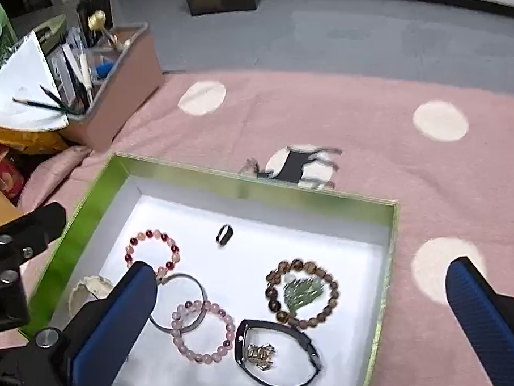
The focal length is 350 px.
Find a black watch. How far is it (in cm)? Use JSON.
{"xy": [246, 325], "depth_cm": 25.2}
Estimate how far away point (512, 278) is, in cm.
27.9
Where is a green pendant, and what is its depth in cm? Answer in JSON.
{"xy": [300, 292], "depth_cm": 28.8}
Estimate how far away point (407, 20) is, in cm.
148.3
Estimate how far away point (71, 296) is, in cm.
25.8
